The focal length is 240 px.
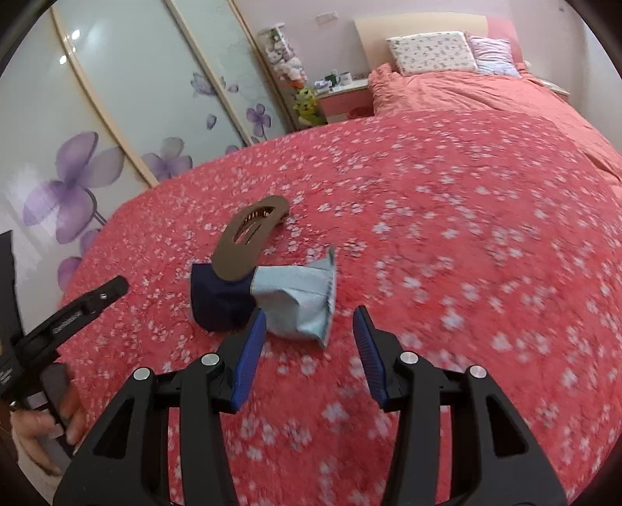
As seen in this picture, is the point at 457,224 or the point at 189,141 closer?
the point at 457,224

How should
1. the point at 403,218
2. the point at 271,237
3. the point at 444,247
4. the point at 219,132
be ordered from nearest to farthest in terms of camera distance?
the point at 444,247 → the point at 403,218 → the point at 271,237 → the point at 219,132

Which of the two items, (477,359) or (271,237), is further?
(271,237)

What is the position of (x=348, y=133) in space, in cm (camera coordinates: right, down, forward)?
(5.2, -16.5, 29.9)

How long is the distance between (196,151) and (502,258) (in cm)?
130.9

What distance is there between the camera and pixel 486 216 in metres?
0.148

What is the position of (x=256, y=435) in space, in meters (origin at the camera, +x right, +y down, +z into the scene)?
(-0.033, 0.107, 0.109)

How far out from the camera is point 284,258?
0.190 meters

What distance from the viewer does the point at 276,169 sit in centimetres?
29.4

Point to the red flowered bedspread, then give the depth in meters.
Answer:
(448,241), 0.149 meters

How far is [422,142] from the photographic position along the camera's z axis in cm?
23.2

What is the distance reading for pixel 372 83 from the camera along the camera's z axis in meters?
1.312

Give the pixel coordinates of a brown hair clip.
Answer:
(248,241)

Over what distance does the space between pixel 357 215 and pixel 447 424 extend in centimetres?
16.3

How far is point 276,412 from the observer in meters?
0.117

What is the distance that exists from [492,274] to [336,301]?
4.18 inches

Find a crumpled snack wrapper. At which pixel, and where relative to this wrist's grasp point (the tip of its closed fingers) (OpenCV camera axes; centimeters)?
(272, 301), offset (-2.3, -0.9, 0.6)

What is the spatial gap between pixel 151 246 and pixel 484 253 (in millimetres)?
393

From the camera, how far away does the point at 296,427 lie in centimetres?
10.8

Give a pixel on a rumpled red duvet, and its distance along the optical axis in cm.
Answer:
[448,91], 93.8 cm

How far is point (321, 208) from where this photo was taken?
21.4 centimetres
